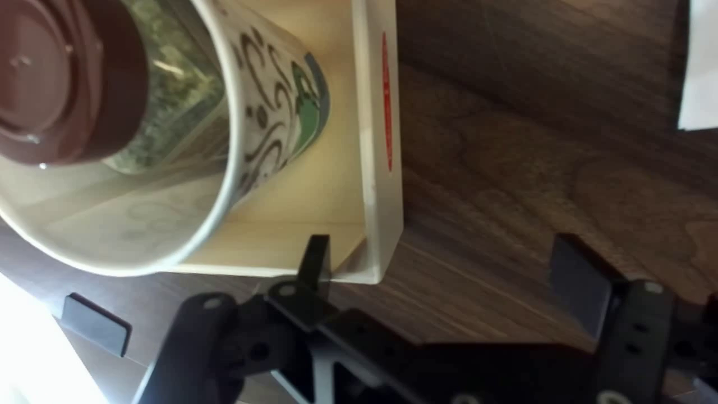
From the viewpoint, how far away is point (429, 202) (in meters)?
0.208

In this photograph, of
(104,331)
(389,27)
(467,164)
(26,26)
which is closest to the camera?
(26,26)

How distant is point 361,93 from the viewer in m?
0.152

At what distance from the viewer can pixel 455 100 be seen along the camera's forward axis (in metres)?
0.192

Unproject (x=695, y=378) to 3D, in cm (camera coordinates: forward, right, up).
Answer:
(11.5, 9.3, -4.9)

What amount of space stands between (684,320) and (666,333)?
1.10 inches

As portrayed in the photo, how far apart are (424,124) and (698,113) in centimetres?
10.9

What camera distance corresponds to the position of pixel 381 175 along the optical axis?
17.0cm

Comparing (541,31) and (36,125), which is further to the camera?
(541,31)

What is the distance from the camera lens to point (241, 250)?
19.6 cm

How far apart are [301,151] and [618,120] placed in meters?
0.141

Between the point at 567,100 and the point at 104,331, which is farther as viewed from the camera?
the point at 104,331

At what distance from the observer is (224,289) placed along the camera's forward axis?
25.4 cm

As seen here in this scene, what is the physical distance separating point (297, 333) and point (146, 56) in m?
0.077

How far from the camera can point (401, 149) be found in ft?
0.671

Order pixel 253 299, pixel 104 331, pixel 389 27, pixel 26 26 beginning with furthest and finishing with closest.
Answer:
pixel 104 331 → pixel 389 27 → pixel 253 299 → pixel 26 26

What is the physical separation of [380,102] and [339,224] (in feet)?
0.240

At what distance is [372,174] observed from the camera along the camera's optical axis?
0.520 feet

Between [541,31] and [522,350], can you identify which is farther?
[541,31]

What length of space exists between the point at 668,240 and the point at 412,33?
0.150 meters

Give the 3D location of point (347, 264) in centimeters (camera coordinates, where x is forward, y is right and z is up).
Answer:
(17.0, -0.6, -2.5)

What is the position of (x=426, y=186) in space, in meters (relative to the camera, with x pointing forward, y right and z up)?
(0.206, 0.032, 0.009)

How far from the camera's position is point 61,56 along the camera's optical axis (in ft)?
0.289
